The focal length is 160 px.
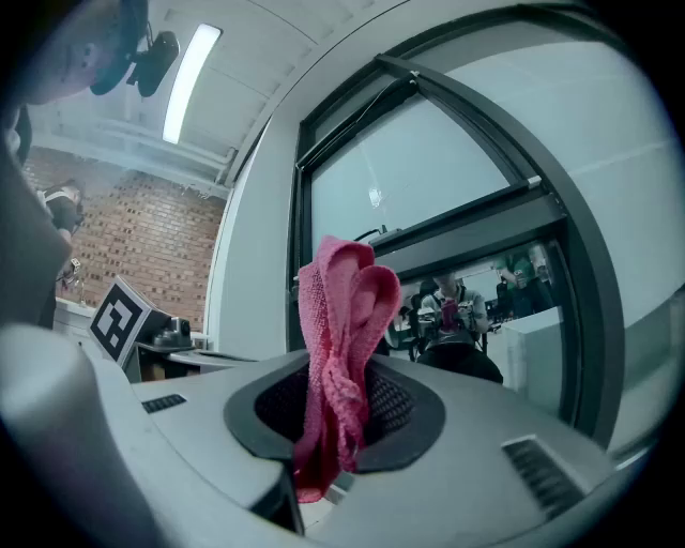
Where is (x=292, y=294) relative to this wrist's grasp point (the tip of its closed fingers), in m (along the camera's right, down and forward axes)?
(-0.203, 0.046, 0.580)

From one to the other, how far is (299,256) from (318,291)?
64.5 centimetres

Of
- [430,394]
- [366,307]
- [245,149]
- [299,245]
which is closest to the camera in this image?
[430,394]

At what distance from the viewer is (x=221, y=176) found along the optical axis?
1563 mm

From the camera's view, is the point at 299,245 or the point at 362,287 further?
the point at 299,245

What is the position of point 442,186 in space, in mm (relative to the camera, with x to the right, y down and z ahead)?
(307, -259, 406)

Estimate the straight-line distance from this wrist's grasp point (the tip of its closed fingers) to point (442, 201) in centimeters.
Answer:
49.9

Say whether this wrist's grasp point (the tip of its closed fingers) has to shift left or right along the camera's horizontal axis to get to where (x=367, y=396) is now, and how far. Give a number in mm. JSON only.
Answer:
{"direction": "right", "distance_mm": 24}

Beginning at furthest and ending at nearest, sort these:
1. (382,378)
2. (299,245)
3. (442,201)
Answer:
(299,245), (442,201), (382,378)

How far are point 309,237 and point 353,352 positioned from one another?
752 mm

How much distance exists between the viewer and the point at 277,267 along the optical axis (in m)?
0.707

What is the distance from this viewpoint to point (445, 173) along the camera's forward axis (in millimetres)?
401

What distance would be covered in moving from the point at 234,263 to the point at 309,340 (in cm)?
62.3

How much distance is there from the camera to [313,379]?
0.268 feet

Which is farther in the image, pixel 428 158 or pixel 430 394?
pixel 428 158

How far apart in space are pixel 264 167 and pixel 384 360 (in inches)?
42.12

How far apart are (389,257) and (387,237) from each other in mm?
54

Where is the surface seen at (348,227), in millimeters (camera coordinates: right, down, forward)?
(31, -184, 645)

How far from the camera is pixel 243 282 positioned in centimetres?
57.3

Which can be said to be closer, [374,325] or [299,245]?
[374,325]

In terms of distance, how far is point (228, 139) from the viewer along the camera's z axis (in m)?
1.339

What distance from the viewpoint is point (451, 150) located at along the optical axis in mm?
390

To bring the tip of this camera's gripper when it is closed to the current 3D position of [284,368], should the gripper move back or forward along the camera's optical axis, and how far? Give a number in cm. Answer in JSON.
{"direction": "back", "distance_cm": 3.2}

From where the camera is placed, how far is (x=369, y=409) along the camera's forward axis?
0.269 feet

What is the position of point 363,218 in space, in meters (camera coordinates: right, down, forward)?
(0.087, -0.205, 0.598)

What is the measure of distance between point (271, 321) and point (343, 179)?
730 millimetres

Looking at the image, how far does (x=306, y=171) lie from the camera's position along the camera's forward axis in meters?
0.922
